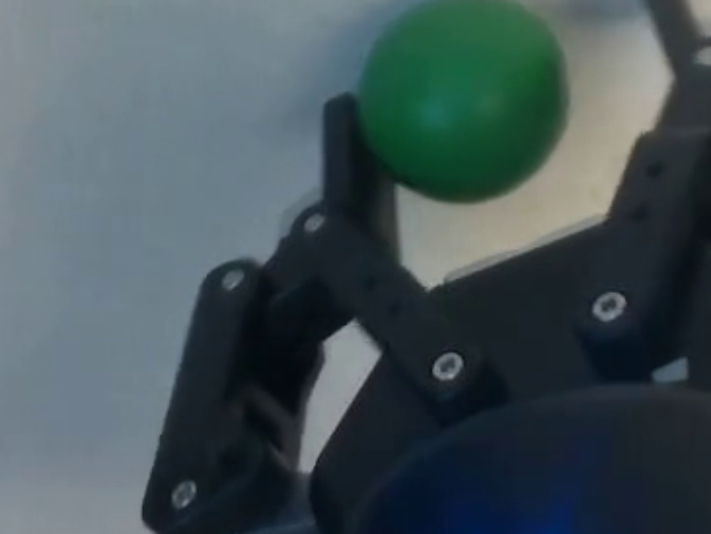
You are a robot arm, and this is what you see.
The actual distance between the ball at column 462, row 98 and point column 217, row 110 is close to eight centimetres.
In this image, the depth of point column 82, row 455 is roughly thirty-six centimetres.
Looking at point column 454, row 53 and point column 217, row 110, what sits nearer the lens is point column 454, row 53.
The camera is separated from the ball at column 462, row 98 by twenty-two centimetres.
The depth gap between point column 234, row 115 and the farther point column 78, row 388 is seven centimetres.
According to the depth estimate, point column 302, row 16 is twenty-six centimetres from the camera.
